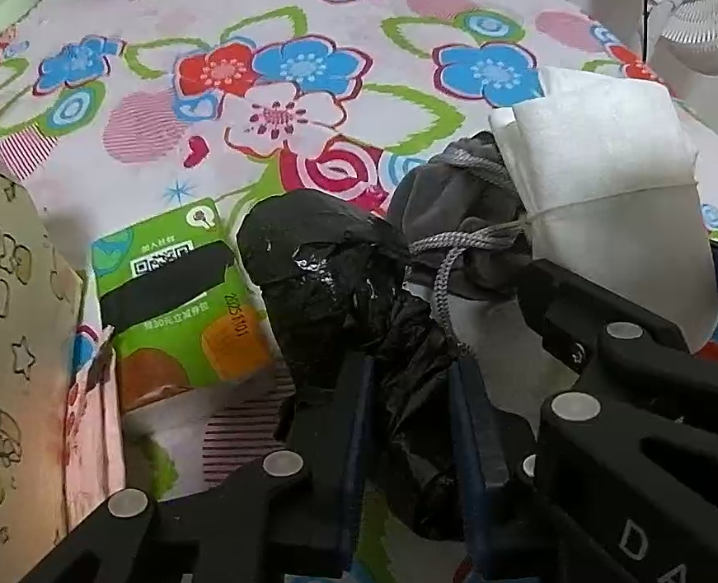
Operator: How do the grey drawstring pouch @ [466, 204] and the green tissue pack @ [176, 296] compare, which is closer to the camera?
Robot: The grey drawstring pouch
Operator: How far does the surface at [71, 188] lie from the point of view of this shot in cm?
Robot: 22.2 centimetres
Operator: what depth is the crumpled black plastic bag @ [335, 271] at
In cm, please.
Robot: 12.7 centimetres
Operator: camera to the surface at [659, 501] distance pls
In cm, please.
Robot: 4.5 centimetres
